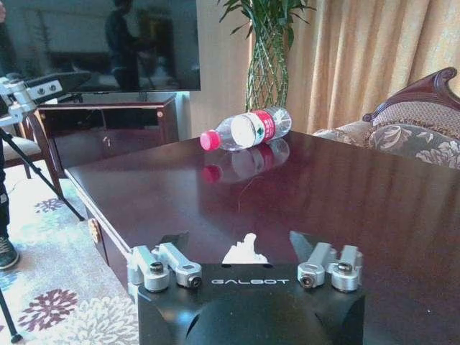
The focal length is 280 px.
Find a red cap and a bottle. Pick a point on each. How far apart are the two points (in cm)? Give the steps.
Red cap: pixel (210, 139), depth ≈ 46.4 cm
Bottle: pixel (243, 131), depth ≈ 50.3 cm
Difference across the image ≈ 6.0 cm
Depth difference = 50.3 − 46.4 = 3.9 cm
Total distance = √(difference across the image² + depth difference²) = √(6.0² + 3.9²) = 7.2 cm
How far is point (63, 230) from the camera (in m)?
1.71
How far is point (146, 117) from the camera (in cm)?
225.5
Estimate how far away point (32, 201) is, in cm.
207.1
